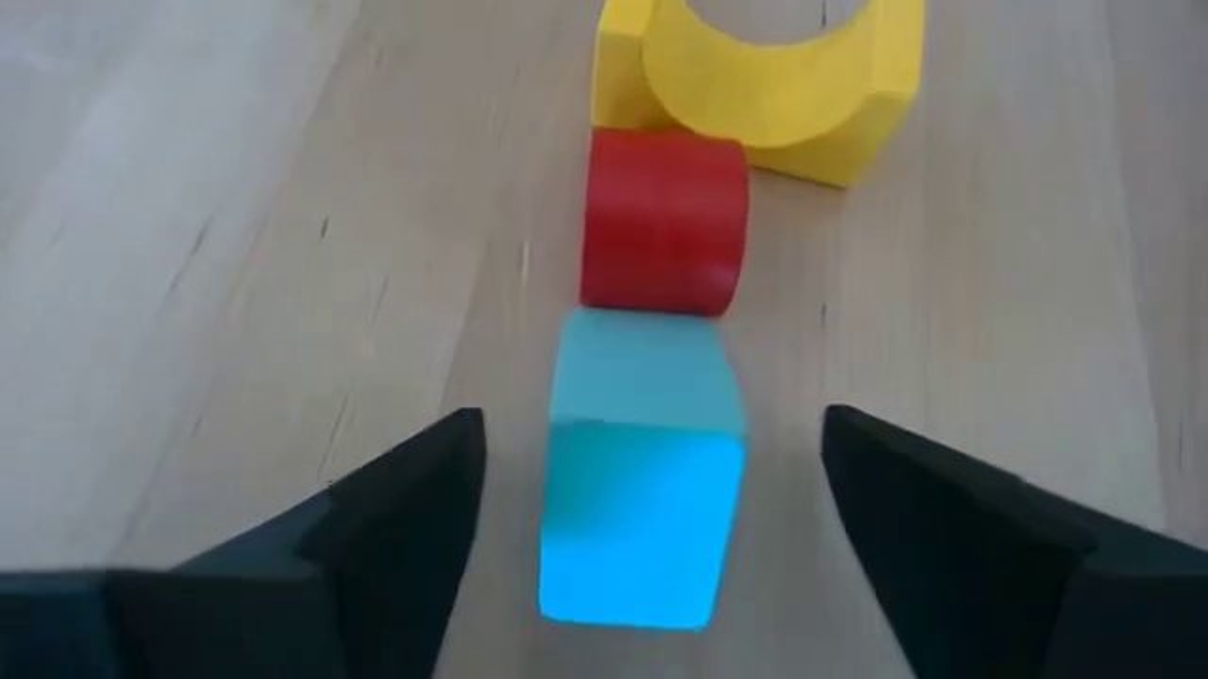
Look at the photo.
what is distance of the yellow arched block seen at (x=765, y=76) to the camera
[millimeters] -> 132 mm or so.
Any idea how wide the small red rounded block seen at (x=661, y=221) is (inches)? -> About 1.1 in, judging by the image.
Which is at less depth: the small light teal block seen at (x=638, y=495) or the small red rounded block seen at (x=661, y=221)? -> The small light teal block sits closer.
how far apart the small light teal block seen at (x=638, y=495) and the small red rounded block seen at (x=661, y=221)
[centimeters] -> 4.8 cm
